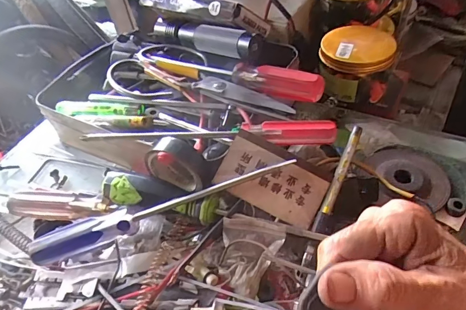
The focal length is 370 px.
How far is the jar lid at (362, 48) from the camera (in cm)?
42.9
